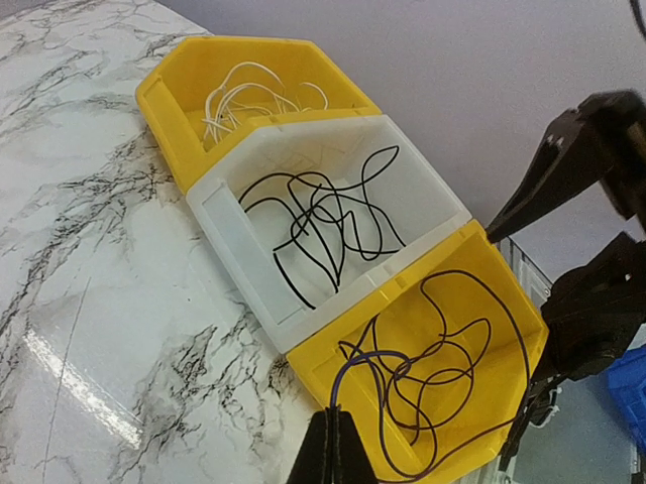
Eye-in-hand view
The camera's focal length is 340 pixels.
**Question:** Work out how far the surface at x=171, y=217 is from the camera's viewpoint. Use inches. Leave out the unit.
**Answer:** 8.9

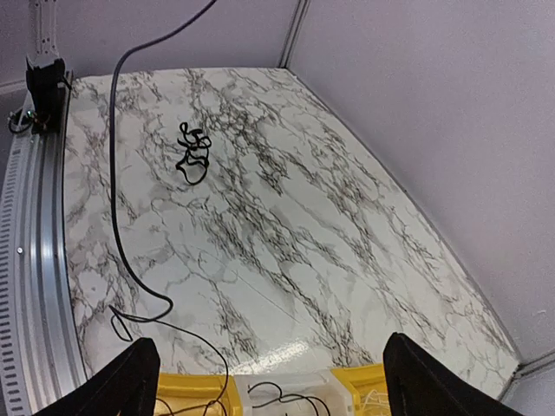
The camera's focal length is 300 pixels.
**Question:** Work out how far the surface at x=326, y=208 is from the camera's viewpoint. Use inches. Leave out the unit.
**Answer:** 22.3

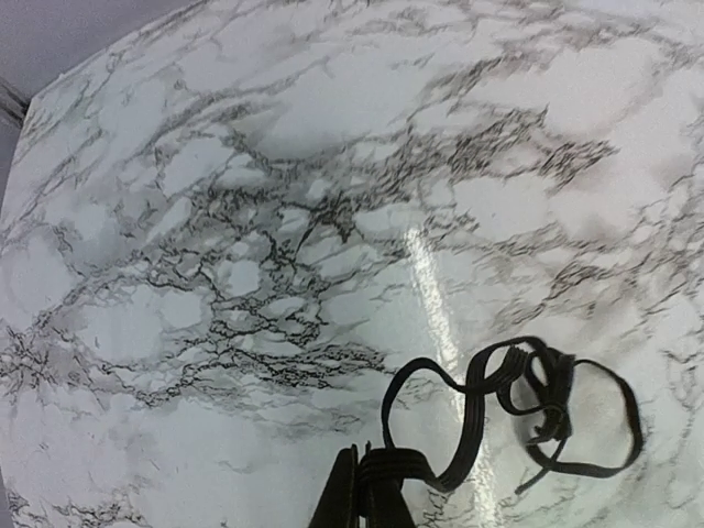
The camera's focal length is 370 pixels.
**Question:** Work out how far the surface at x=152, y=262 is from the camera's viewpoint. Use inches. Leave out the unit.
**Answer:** 8.6

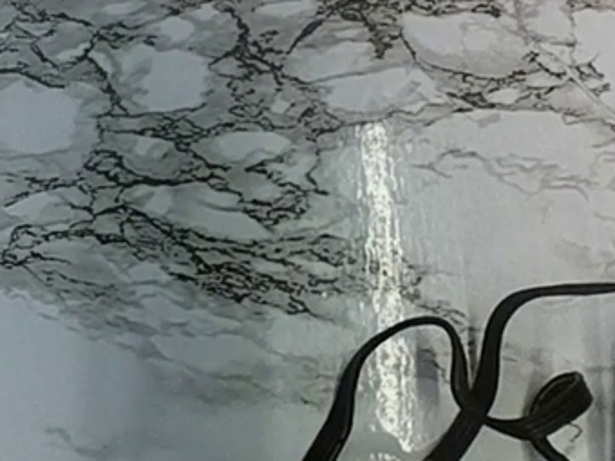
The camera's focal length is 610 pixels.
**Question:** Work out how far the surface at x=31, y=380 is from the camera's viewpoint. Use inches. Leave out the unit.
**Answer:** 6.1

